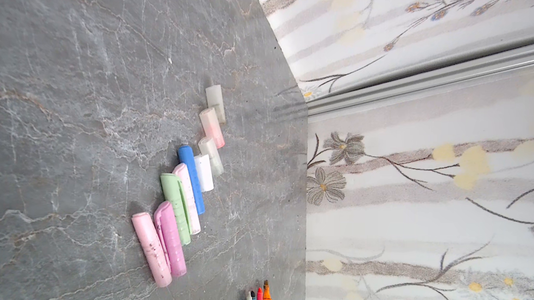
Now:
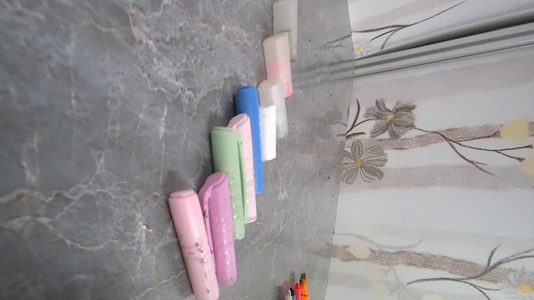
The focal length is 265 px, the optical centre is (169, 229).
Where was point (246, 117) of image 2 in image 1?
[184, 165]
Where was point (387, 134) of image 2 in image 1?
[343, 161]
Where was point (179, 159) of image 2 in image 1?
[138, 194]
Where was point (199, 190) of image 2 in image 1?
[154, 212]
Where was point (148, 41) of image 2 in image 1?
[114, 133]
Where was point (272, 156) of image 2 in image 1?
[210, 188]
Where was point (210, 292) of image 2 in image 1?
[164, 277]
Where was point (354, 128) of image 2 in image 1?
[316, 157]
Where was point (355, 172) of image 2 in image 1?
[321, 195]
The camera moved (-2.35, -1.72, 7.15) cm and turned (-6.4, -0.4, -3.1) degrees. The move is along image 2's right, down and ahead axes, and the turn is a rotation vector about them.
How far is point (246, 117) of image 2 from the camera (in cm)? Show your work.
Match in image 1: (184, 165)
Lens distortion: small, but non-square pixels can throw off triangulation
Depth ≈ 14.0 cm
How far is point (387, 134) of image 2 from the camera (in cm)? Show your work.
Match in image 1: (343, 161)
Lens distortion: small, but non-square pixels can throw off triangulation
Depth ≈ 61.9 cm
